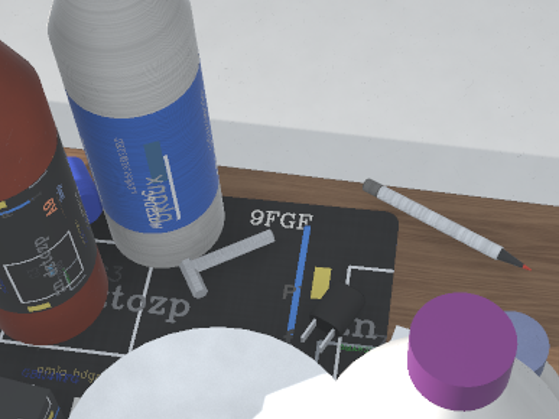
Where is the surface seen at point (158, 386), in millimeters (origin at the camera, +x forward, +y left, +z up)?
(641, 71, -103)

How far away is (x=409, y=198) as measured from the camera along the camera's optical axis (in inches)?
28.40

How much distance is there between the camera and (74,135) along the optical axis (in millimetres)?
1869

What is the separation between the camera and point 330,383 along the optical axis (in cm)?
62.8

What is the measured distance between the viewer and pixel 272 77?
1920 millimetres

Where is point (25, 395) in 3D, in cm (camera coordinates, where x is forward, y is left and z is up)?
(60.8, 14.2, -10.4)

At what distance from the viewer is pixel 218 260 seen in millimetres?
693

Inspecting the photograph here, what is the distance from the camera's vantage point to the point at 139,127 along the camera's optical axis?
1.915ft

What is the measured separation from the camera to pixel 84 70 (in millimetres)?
550

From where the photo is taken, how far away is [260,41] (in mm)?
1971

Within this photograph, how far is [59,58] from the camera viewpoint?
55.8 centimetres

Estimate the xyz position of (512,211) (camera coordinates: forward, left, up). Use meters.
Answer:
(0.711, -0.149, -0.001)
